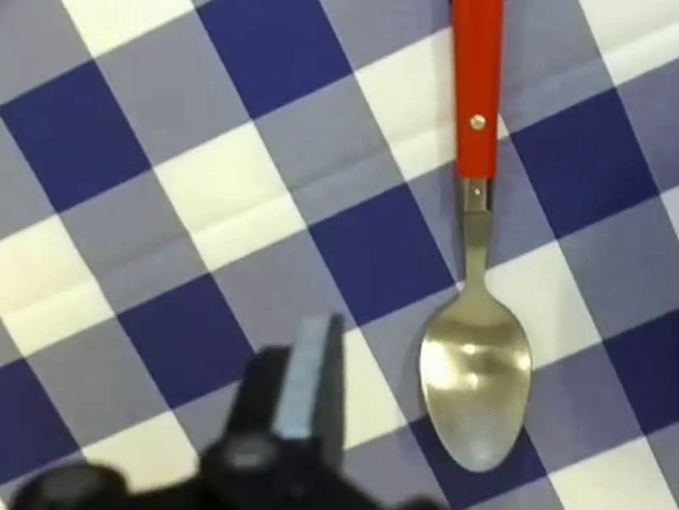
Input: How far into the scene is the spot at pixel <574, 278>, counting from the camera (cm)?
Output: 36.3 cm.
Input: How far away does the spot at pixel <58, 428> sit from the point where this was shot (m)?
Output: 0.400 m.
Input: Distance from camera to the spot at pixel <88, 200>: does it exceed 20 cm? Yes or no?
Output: Yes.
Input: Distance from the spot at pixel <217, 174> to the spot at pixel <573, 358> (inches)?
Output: 5.8 in.
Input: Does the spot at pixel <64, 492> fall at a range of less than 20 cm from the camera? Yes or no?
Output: Yes.
